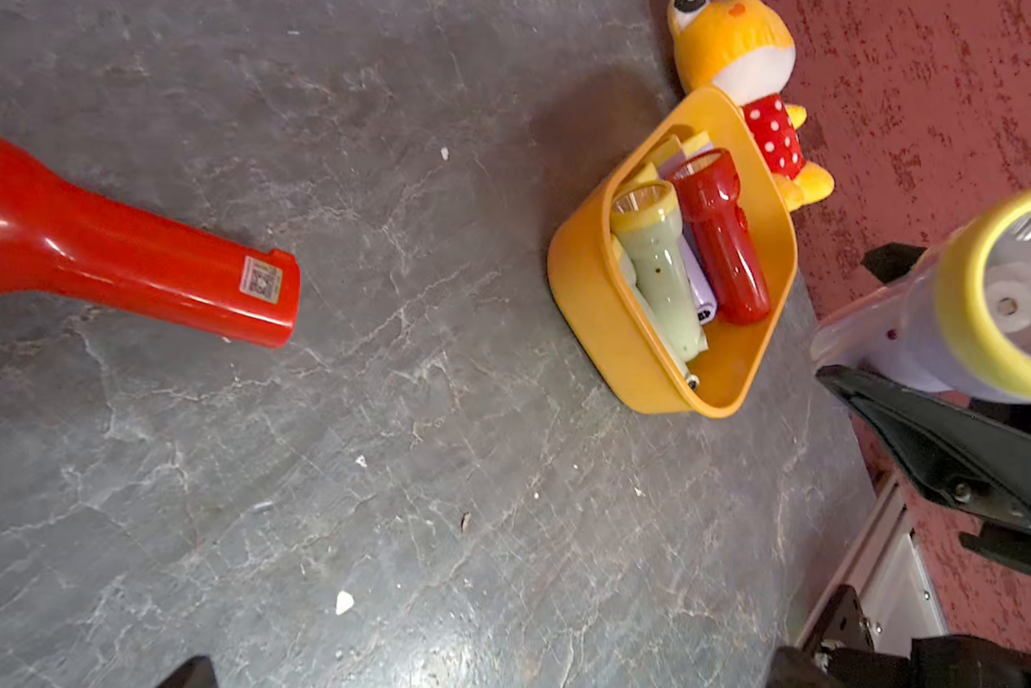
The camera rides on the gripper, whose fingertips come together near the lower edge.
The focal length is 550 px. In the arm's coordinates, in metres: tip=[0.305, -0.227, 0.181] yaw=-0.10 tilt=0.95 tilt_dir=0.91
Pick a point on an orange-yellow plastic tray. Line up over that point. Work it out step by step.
Orange-yellow plastic tray: at (597, 331)
Where the gripper would land: (244, 602)
Offset right in the image: about 0.186 m
Offset up in the image: about 0.141 m
Image right, in the arm's axes = (cos(yaw), sin(yaw)) = (cos(-0.10), sin(-0.10)) = (0.995, -0.100)
Image up, in the arm's axes = (-sin(yaw), cos(yaw)) = (0.100, 0.995)
Move = offset right * image right + offset up * image up = 0.186 * (0.995, -0.100) + 0.141 * (0.100, 0.995) = (0.199, 0.122) m
Goal = tip + move = (0.305, -0.227) + (0.199, 0.122) = (0.504, -0.105) m
Length of the move = sqrt(0.199^2 + 0.122^2) = 0.233 m
Lined up to begin with (within 0.02 m)? 0.233 >= 0.02, so no
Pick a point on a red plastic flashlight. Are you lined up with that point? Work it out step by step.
Red plastic flashlight: at (97, 255)
Where the gripper would land: (244, 602)
Offset right in the image: about -0.069 m
Offset up in the image: about 0.110 m
Image right, in the arm's axes = (cos(yaw), sin(yaw)) = (cos(-0.10), sin(-0.10)) = (0.995, -0.100)
Image up, in the arm's axes = (-sin(yaw), cos(yaw)) = (0.100, 0.995)
Move = offset right * image right + offset up * image up = -0.069 * (0.995, -0.100) + 0.110 * (0.100, 0.995) = (-0.058, 0.116) m
Goal = tip + move = (0.305, -0.227) + (-0.058, 0.116) = (0.247, -0.111) m
Length of the move = sqrt((-0.058)^2 + 0.116^2) = 0.130 m
Lined up (within 0.02 m)? 0.130 >= 0.02, so no
